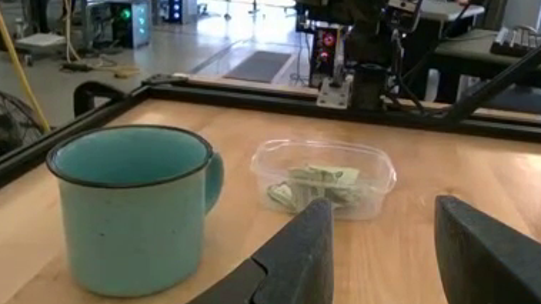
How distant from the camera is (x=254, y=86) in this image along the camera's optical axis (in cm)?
86.6

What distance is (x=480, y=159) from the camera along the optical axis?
2.053 feet

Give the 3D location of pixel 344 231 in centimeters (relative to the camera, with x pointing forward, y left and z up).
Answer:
(44.2, -7.2, -7.7)

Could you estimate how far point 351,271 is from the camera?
38.5 cm

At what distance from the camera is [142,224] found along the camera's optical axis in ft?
1.070

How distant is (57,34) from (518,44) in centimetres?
398.5

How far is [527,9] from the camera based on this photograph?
7.521 ft

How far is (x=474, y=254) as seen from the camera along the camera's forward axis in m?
0.078

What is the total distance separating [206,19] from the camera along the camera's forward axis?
5392 millimetres

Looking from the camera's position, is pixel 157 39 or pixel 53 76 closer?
pixel 53 76

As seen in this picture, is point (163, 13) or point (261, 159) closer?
point (261, 159)

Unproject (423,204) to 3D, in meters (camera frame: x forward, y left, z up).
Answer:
(0.499, -0.170, -0.059)

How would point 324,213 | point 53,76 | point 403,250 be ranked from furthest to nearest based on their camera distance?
point 53,76 → point 403,250 → point 324,213

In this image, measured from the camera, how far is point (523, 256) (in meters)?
0.069

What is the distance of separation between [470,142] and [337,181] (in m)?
0.345

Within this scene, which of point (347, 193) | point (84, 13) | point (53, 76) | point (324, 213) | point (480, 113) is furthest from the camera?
point (84, 13)

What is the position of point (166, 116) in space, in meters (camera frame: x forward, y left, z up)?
(0.731, 0.155, 0.055)

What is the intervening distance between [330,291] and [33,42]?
4342 millimetres

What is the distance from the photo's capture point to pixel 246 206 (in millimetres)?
484

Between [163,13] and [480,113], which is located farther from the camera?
[163,13]

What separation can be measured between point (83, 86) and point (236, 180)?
33.3cm

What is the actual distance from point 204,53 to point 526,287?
4.289 m

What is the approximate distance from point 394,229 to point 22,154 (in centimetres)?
40.4
